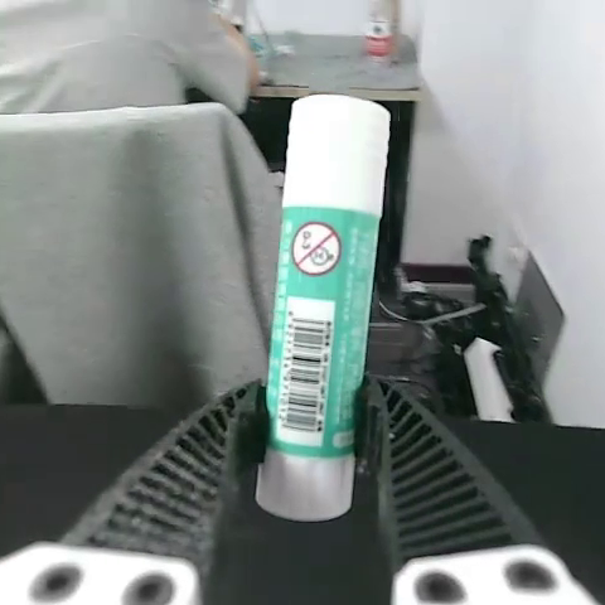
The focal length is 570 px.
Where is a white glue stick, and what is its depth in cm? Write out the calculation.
Pixel: (324, 277)
Edge pixels: (302, 521), (342, 96)
Size in pixels = √((342 - 302)² + (521 - 96)²) = 427 px
Actual size ≈ 9.6 cm
Distance = focal length · actual size / size in pixels = 570 · 9.6 / 427 = 12.8 cm
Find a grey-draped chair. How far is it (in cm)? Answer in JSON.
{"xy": [97, 252], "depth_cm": 56.9}
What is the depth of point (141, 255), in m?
0.582
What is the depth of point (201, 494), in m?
0.095
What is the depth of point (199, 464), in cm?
10.2
